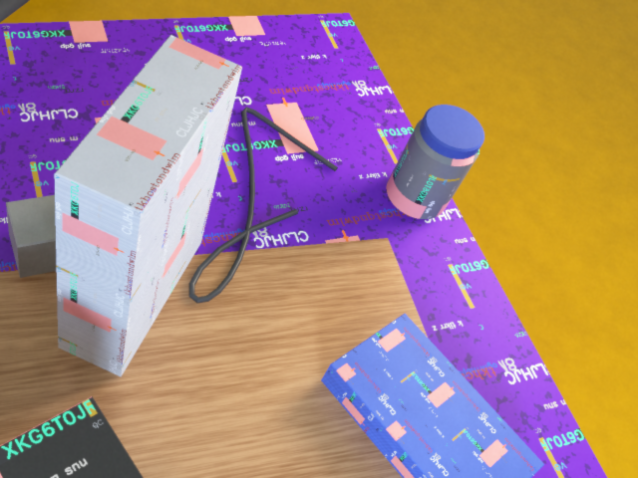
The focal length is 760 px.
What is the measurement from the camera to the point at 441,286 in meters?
0.777

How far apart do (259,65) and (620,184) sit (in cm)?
146.7

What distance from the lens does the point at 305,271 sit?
2.436 ft

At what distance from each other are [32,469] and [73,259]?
143 millimetres

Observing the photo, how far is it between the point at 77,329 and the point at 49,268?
0.312 feet

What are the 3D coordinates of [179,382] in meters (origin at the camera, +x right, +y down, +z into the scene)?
(-0.117, 0.121, 0.640)

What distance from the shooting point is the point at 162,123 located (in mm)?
503

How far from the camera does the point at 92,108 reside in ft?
2.618

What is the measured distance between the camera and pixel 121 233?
479mm

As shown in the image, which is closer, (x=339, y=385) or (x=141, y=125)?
(x=141, y=125)

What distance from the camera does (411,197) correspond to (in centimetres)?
79.7

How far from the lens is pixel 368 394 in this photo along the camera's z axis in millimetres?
643

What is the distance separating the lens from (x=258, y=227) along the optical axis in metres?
0.753

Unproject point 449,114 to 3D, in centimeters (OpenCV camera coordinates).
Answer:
(12.9, -12.4, 76.5)

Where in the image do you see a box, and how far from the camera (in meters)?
(139,201), 0.460 meters

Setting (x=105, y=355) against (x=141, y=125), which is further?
(x=105, y=355)

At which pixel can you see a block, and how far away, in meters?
(33, 234), 0.631 meters

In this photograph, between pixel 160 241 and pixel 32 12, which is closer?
pixel 160 241

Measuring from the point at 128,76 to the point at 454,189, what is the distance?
1.236ft

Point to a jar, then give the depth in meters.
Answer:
(435,161), 0.751 meters
